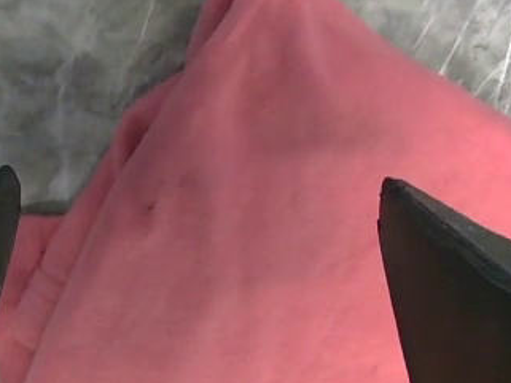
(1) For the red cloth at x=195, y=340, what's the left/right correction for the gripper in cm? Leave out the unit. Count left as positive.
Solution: +0.3
